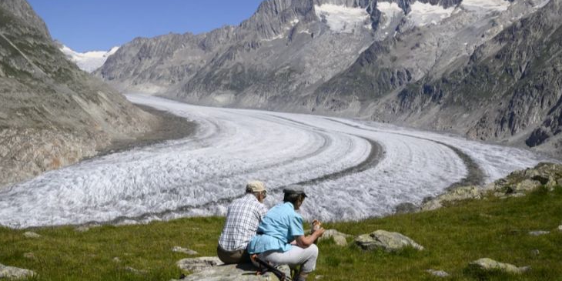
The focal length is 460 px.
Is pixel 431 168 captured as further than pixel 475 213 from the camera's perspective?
Yes

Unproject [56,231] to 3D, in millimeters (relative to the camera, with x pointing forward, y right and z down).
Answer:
(19675, -9895, 4008)

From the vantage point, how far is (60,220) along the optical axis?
3199 cm

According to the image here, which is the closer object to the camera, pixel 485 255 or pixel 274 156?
pixel 485 255

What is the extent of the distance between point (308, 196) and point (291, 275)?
102 feet

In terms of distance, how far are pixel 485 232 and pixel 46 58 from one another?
237 ft

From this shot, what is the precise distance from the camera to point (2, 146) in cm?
4228

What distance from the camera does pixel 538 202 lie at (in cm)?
2293

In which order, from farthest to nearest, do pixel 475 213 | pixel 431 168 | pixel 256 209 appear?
pixel 431 168 > pixel 475 213 > pixel 256 209

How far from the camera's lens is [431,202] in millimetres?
32368

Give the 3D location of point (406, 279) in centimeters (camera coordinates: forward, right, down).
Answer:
(1216, 325, 363)

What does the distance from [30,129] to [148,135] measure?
882 inches

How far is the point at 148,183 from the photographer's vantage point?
139 ft

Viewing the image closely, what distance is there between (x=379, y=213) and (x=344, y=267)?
25.0 meters

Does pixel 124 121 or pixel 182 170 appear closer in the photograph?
pixel 182 170

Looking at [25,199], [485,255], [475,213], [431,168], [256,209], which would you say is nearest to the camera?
[256,209]

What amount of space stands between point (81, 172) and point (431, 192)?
34.0 m

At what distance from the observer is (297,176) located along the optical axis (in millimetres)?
46341

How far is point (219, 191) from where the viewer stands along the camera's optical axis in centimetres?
4117

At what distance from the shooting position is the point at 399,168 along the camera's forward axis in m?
53.0

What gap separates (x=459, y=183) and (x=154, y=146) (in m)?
36.7

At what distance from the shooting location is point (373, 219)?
965 inches

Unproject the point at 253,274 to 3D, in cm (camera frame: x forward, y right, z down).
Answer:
(891, -54, 261)
